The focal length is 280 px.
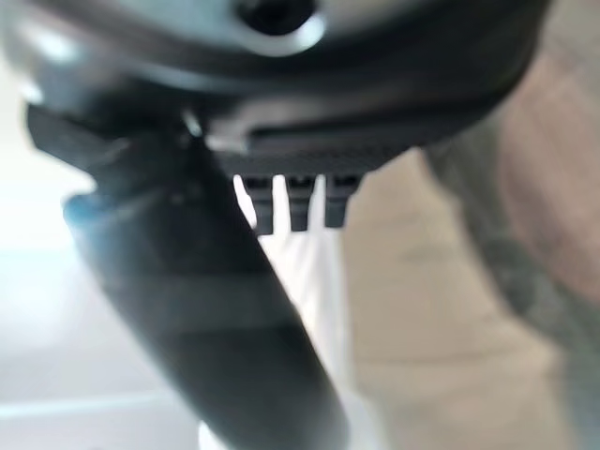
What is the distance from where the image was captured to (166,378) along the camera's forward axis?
0.068m

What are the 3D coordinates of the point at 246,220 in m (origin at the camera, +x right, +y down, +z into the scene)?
(-0.014, -0.003, 0.072)

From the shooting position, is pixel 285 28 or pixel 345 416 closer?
pixel 285 28

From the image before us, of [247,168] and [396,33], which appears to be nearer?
[396,33]

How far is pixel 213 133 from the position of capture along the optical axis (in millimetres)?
61

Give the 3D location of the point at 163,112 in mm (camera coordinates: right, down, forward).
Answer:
(-26, -23, 54)

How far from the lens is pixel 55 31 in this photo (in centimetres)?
4.0

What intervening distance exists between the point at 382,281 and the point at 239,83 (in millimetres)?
516

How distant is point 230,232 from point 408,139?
4.7cm

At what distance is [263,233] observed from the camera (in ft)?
0.579

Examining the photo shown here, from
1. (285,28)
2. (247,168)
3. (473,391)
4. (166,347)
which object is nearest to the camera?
(285,28)

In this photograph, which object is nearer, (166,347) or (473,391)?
(166,347)

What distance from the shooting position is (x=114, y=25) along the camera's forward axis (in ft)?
0.133

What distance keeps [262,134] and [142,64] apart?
0.079 ft

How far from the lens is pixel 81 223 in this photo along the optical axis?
0.057m

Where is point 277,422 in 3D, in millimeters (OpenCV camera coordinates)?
(-6, 52, 79)

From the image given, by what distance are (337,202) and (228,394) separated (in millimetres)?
134

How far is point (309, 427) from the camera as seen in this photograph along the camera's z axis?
3.24 inches

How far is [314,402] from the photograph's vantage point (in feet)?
0.276

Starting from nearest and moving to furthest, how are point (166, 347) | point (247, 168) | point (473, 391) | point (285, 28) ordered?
point (285, 28), point (166, 347), point (247, 168), point (473, 391)

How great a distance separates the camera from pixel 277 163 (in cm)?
8.2
